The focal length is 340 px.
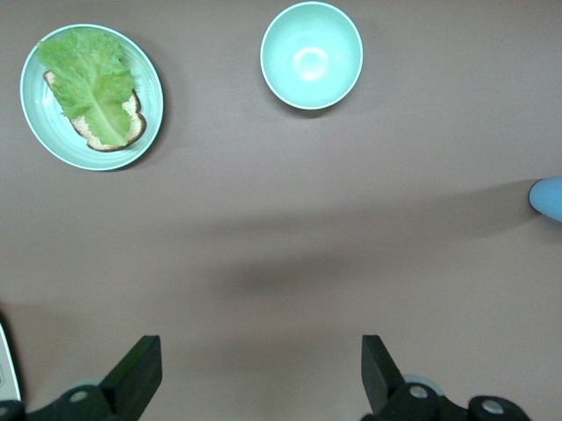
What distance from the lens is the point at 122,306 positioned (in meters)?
0.562

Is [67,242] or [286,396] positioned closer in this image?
[67,242]

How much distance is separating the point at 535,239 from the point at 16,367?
89.7cm

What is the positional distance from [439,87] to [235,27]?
313mm

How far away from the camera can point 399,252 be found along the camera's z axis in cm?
55.0

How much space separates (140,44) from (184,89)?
8.8cm

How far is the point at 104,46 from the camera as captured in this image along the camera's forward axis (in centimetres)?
46.1

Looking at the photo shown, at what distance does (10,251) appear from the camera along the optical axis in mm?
543

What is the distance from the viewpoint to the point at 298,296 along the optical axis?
562 mm

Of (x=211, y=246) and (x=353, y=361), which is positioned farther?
(x=353, y=361)

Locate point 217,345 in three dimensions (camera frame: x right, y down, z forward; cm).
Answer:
(-11.3, 22.2, 57.6)

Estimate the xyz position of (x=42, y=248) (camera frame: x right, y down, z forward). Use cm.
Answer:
(-38.8, 5.5, 54.2)

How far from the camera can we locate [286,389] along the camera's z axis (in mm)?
594

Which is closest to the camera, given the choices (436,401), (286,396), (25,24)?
(436,401)

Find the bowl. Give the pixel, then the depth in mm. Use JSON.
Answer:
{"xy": [311, 54], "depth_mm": 483}

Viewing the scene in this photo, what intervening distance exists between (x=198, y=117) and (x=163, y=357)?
40.4 cm

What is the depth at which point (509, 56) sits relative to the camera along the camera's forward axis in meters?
0.498

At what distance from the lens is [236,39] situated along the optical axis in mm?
490
